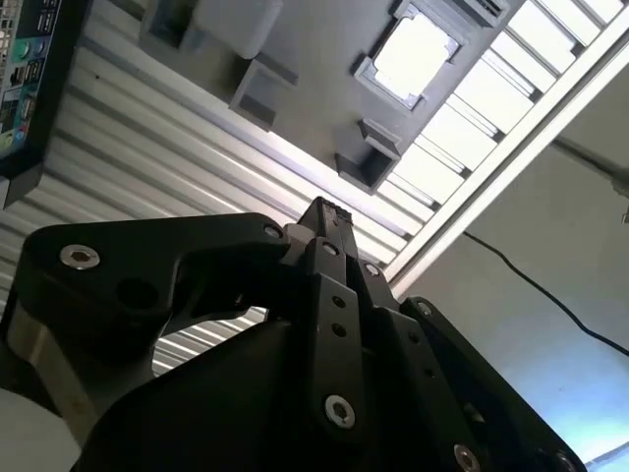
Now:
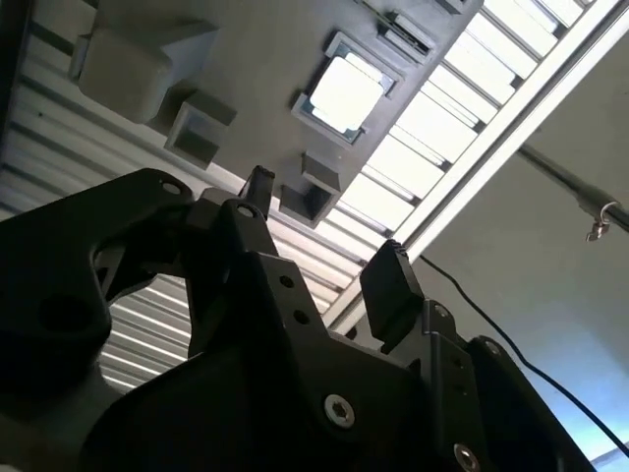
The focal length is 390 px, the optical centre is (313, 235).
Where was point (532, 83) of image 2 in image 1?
[592, 50]
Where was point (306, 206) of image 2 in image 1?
[362, 173]
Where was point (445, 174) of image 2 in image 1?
[497, 146]
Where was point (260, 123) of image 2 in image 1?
[320, 88]
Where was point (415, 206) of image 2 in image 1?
[464, 179]
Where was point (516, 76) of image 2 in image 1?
[577, 43]
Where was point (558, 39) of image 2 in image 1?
[623, 6]
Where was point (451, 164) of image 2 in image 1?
[504, 135]
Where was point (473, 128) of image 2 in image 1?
[529, 97]
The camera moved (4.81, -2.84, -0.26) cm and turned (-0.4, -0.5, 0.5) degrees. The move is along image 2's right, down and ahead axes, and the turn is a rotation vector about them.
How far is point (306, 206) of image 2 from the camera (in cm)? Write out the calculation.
In image 1: (362, 173)
Lens distortion: small
Corrected for the turn = (362, 173) rotated by (0.4, 0.5, -0.5) degrees = (365, 170)
Disparity in x = 365 − 306 = 59 px
Pixels from centre = 365 − 313 = 52 px
Depth = (focal length × move right − pixels from centre × move ahead) / disparity = (390 × 4.81 − 52 × (-0.26)) / 59 = (1875.9 − (-13.52)) / 59 = 1889.42 / 59 = 32.0 cm
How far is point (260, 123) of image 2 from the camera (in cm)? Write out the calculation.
In image 1: (320, 88)
Lens distortion: small
Corrected for the turn = (320, 88) rotated by (0.4, 0.5, -0.5) degrees = (322, 85)
Disparity in x = 322 − 260 = 62 px
Pixels from centre = 322 − 313 = 9 px
Depth = (focal length × move right − pixels from centre × move ahead) / disparity = (390 × 4.81 − 9 × (-0.26)) / 62 = (1875.9 − (-2.34)) / 62 = 1878.24 / 62 = 30.3 cm
